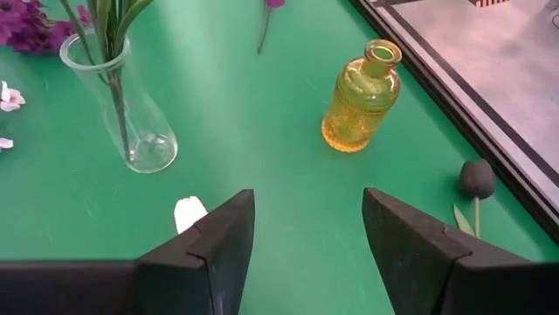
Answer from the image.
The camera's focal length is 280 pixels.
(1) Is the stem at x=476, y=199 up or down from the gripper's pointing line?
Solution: down
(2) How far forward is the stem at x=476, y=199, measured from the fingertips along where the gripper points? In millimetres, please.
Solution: 185 mm
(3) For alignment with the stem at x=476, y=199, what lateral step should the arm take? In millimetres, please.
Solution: right 213 mm
